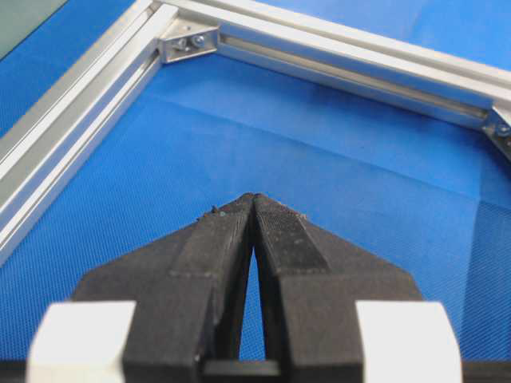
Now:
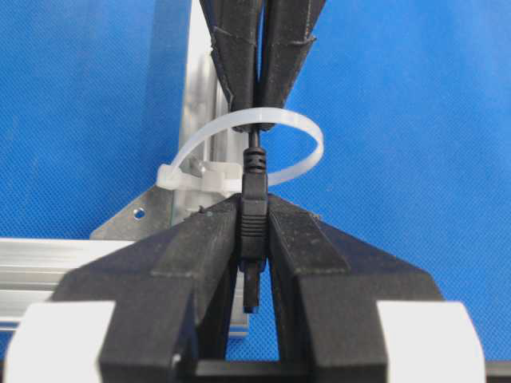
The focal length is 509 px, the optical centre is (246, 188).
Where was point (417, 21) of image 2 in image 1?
out of view
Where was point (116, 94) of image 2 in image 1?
out of view
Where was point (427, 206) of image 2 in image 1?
out of view
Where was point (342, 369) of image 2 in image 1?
on the gripper
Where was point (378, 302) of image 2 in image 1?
on the gripper
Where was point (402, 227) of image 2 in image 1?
out of view
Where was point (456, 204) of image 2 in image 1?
out of view
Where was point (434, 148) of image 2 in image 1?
out of view
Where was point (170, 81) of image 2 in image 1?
out of view
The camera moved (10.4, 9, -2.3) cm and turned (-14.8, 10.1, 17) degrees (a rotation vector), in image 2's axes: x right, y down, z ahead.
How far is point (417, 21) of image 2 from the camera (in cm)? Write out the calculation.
Same point in image 1: out of view, so can't triangulate
Depth: about 28.2 cm
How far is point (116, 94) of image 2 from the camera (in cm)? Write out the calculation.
Same point in image 1: out of view, so can't triangulate
Depth: about 24.6 cm
